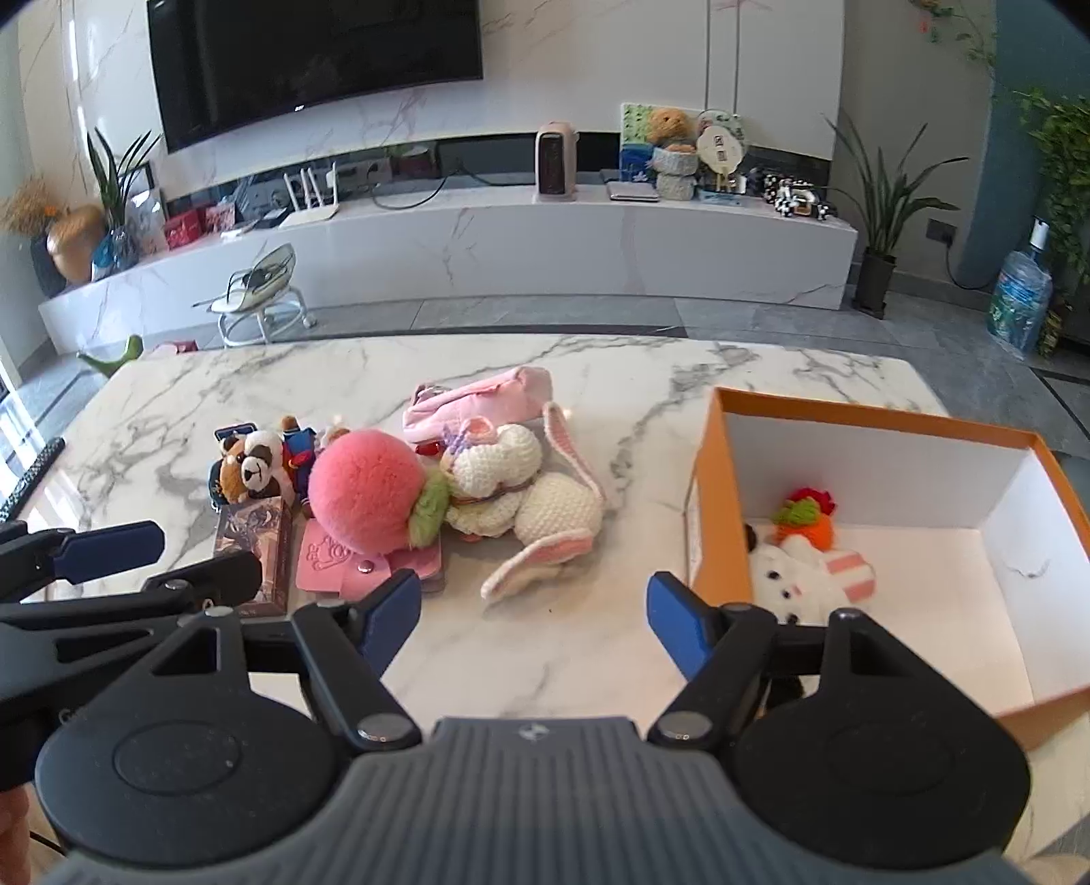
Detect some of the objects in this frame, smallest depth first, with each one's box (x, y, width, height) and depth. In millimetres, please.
white plush toy: [749, 534, 126, 92], 240 mm
pink plush ball: [309, 430, 116, 125], 289 mm
orange plush toy: [773, 487, 63, 65], 300 mm
white crochet bunny: [443, 402, 161, 199], 320 mm
pink wallet: [295, 519, 146, 83], 320 mm
brown book: [215, 496, 77, 120], 330 mm
brown plush dog: [219, 417, 79, 89], 342 mm
pink pouch: [403, 366, 149, 79], 354 mm
brown plush dog: [647, 108, 47, 38], 1287 mm

